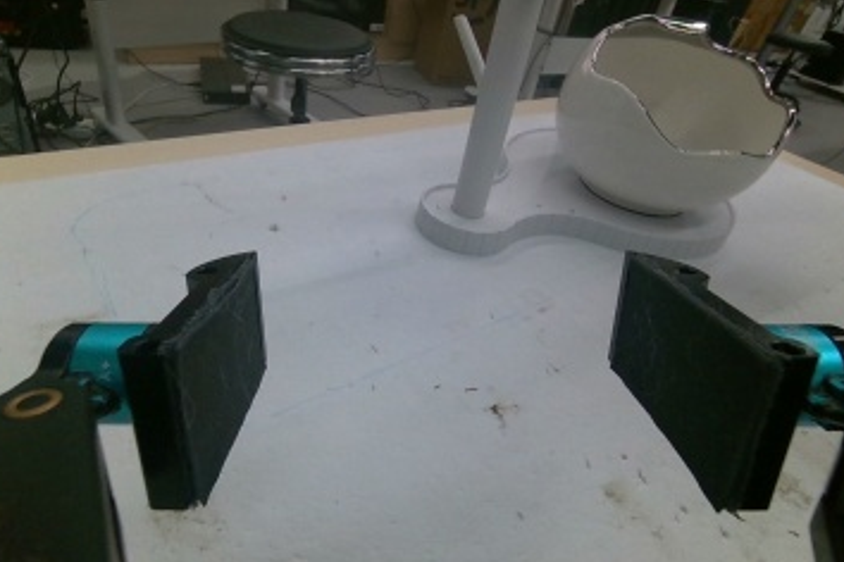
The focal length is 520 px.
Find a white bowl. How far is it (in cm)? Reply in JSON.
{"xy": [675, 122], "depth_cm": 36.5}
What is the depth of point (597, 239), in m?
0.327
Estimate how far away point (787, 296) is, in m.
0.315
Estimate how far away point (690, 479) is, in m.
0.197
